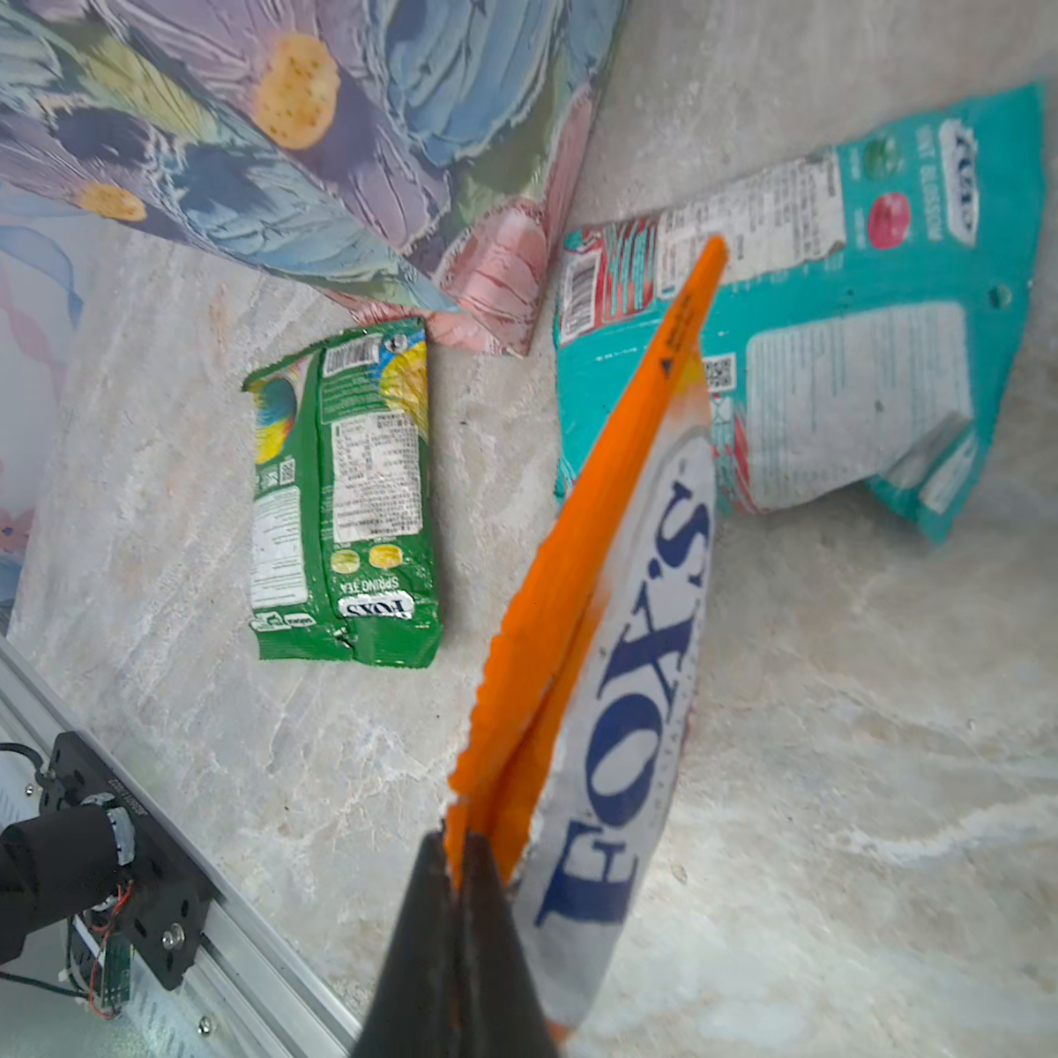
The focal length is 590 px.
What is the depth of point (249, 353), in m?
0.394
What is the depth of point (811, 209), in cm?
19.6
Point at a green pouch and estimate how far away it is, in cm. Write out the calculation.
Position in the image: (340, 545)
Edge pixels: (330, 338), (347, 659)
Span in the image = sqrt((347 - 330)**2 + (659 - 338)**2) = 321 px
Real span ~ 16.1 cm
Distance from the camera = focal length * real span / span in the image = 590 * 16.1 / 321 = 29.6 cm
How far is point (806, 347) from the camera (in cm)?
18.8
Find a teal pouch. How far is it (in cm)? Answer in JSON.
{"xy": [864, 332], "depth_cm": 18.0}
